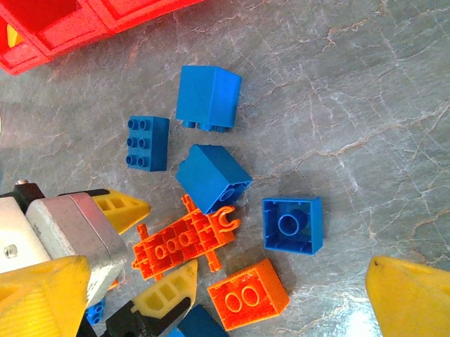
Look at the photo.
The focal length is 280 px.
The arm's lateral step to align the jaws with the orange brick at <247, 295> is 1.3 centimeters right.
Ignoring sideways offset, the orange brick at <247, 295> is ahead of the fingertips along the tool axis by 5.9 centimeters.
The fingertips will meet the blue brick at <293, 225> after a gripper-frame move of 4.0 centimeters right, 3.4 centimeters down and 6.8 centimeters forward.
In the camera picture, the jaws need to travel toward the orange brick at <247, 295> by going down.
